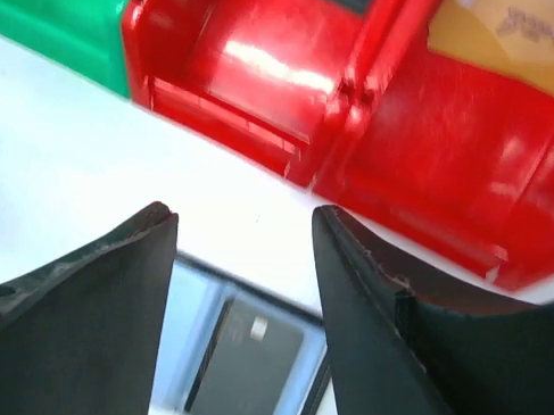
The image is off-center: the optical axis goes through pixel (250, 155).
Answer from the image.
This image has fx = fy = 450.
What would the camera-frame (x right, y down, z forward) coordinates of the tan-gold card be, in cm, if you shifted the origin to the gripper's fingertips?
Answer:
(15.7, -10.1, 10.2)
